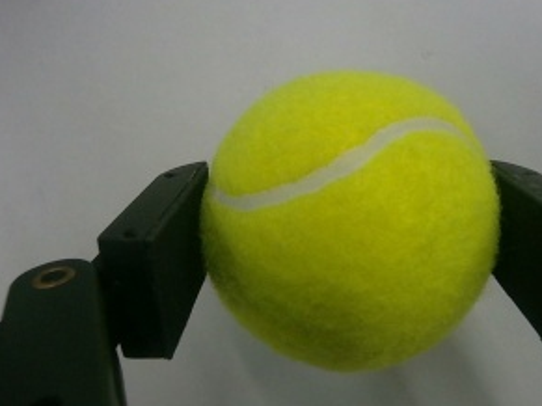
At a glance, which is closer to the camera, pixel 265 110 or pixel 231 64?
pixel 265 110

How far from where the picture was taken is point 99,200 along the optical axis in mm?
163

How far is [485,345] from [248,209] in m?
0.096

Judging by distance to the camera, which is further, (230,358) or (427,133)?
(230,358)

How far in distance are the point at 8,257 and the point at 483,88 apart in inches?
7.55

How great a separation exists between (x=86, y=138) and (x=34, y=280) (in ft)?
0.370

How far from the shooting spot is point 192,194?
0.299ft

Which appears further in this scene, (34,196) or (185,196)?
(34,196)

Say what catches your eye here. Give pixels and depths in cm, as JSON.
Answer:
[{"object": "yellow tennis ball", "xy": [351, 220], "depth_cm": 6.9}]

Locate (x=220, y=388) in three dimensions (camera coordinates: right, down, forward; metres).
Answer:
(-0.016, 0.061, 0.135)

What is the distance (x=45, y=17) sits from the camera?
0.194 m

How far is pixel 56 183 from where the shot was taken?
0.169 meters

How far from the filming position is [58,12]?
0.194m

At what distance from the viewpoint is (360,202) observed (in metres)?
0.069

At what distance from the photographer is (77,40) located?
188 millimetres

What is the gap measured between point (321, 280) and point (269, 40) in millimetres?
129

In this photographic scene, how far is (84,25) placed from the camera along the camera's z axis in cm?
18.9

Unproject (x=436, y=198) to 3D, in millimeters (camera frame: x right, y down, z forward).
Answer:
(30, -1, 71)
